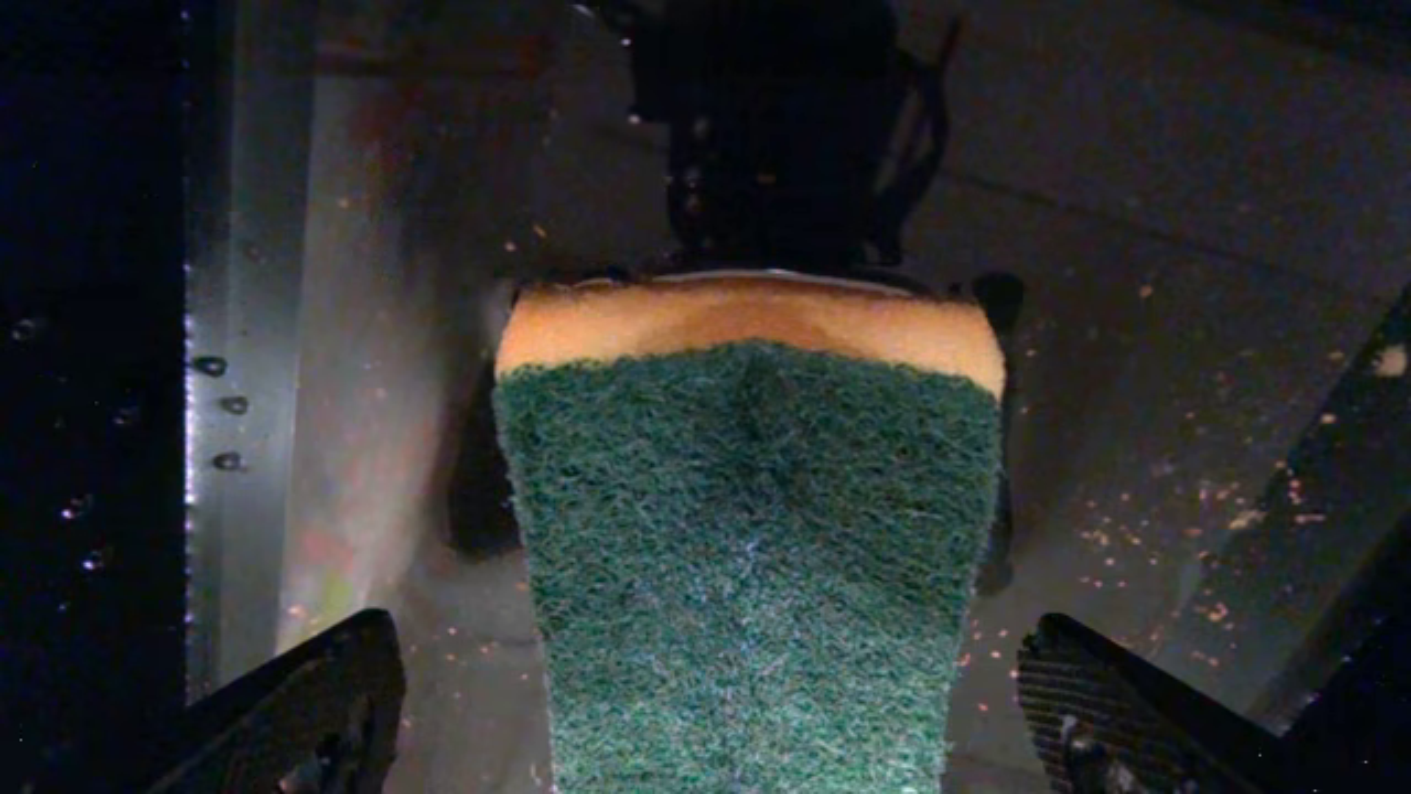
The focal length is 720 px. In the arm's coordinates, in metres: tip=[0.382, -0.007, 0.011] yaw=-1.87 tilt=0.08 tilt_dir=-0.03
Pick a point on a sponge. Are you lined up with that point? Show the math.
Sponge: at (750, 576)
Spot straight below the gripper: (713, 650)
Error right in the image ~ 0.004 m
Error up in the image ~ 0.019 m
Image right, in the arm's axes = (cos(yaw), sin(yaw)) = (cos(-1.87), sin(-1.87)) = (-0.295, -0.956)
Image up, in the arm's axes = (-sin(yaw), cos(yaw)) = (0.956, -0.295)
Move = error right * image right + error up * image up = 0.004 * (-0.295, -0.956) + 0.019 * (0.956, -0.295) = (0.017, -0.009) m
New position = tip + move = (0.382, -0.007) + (0.017, -0.009) = (0.399, -0.016) m
Distance to move = sqrt(0.017**2 + (-0.009)**2) = 0.019 m
Lined up (within 0.02 m)? 0.019 < 0.02, so yes
